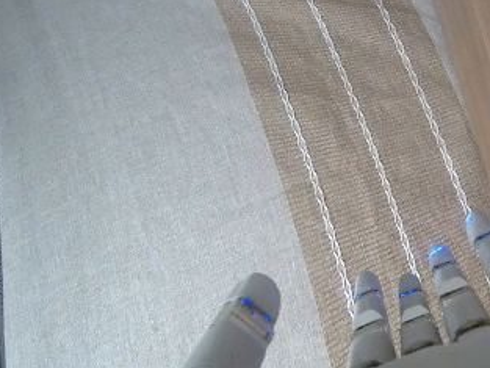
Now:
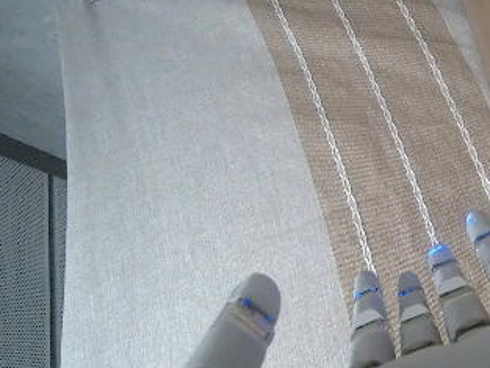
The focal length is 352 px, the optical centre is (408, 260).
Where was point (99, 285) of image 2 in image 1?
[42, 265]
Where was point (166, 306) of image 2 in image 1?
[120, 285]
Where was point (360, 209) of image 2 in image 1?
[322, 184]
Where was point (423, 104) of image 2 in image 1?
[385, 76]
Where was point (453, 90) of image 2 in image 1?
[414, 62]
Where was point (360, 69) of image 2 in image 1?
[319, 37]
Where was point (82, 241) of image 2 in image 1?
[18, 218]
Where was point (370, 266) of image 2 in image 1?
[334, 244]
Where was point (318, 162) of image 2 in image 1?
[277, 135]
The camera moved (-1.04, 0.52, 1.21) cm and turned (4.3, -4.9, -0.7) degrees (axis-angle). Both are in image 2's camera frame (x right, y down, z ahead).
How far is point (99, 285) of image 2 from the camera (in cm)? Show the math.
Same point in image 1: (42, 265)
Lens distortion: small
Without the rotation = (42, 265) rotated by (-4.3, 4.9, 0.7) degrees = (98, 286)
Parallax in x = 98 - 99 = -1 px, too small to triangulate
Estimated depth ≈ 59.7 cm
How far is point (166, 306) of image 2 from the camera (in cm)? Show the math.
Same point in image 1: (120, 285)
Lens distortion: small
Without the rotation = (120, 285) rotated by (-4.3, 4.9, 0.7) degrees = (165, 306)
Parallax in x = 165 - 166 = -1 px, too small to triangulate
Estimated depth ≈ 57.2 cm
